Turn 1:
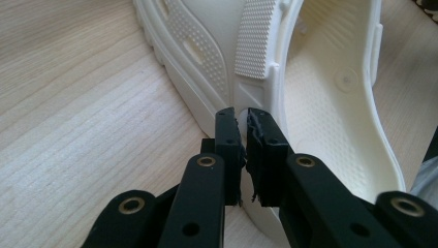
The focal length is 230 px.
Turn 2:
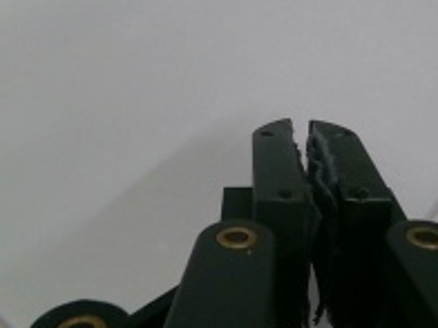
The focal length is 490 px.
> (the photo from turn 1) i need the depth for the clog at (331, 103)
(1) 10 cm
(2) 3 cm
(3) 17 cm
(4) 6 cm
3
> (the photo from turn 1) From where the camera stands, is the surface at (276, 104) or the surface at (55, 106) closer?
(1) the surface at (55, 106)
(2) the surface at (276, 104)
2
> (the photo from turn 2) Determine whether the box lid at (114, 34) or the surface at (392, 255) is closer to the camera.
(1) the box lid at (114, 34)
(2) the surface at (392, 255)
2
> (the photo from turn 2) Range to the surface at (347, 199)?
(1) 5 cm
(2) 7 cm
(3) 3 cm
2
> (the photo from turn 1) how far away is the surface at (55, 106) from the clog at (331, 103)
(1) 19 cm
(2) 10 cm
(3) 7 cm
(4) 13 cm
1
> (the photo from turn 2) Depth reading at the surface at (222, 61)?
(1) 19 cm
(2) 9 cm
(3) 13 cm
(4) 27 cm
3
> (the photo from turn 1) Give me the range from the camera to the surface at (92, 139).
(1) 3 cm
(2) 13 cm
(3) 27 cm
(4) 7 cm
2
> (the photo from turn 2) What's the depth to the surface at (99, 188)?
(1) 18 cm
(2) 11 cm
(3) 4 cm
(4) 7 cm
2
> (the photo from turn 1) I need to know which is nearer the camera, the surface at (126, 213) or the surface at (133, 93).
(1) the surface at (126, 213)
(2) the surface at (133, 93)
1
